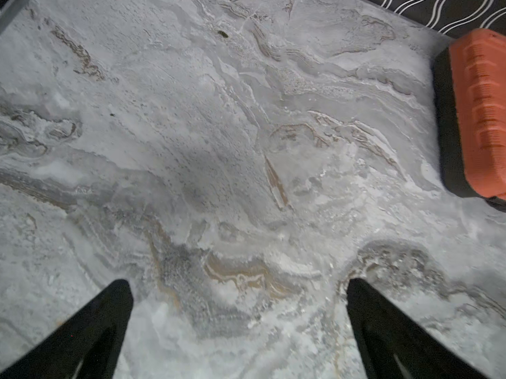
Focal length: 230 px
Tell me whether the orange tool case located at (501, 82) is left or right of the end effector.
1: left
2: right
2
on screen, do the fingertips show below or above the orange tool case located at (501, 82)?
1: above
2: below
2
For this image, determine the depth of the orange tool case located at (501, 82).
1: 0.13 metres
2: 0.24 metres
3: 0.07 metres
2
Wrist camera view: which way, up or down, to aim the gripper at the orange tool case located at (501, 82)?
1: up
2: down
1
